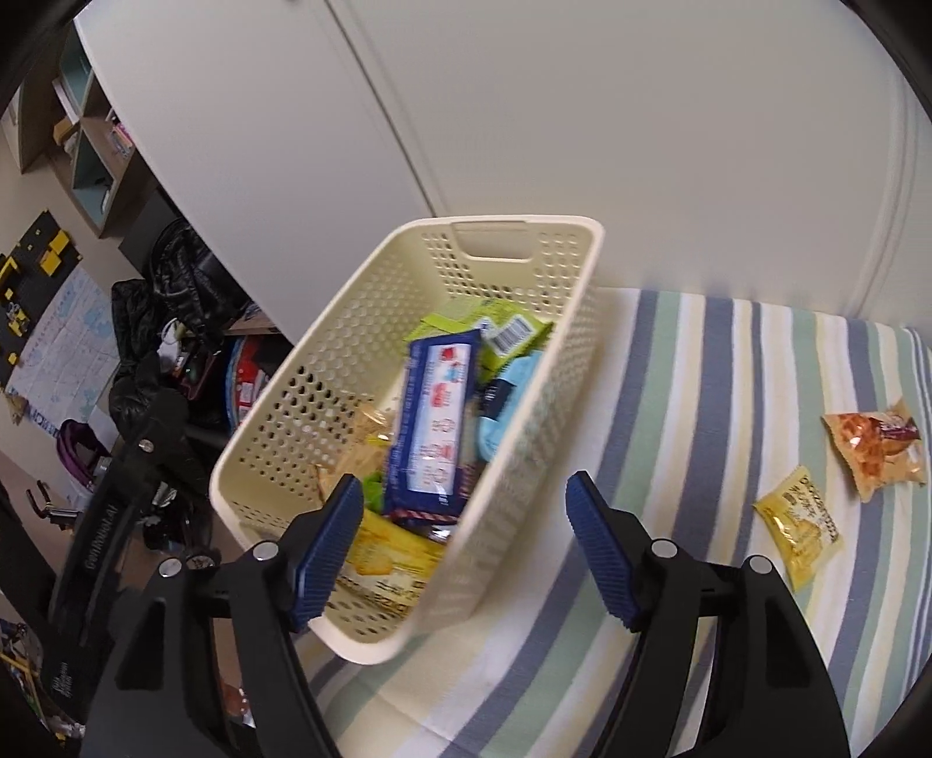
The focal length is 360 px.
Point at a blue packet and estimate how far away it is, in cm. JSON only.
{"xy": [431, 459], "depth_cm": 17.8}
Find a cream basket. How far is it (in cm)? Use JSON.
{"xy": [539, 262], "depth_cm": 26.4}
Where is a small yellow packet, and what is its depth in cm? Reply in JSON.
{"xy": [389, 564], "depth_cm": 16.7}
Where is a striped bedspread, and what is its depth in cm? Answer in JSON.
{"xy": [703, 401], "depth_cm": 22.7}
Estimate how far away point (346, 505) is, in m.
0.10
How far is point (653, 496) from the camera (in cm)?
20.7
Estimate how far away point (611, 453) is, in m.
0.23
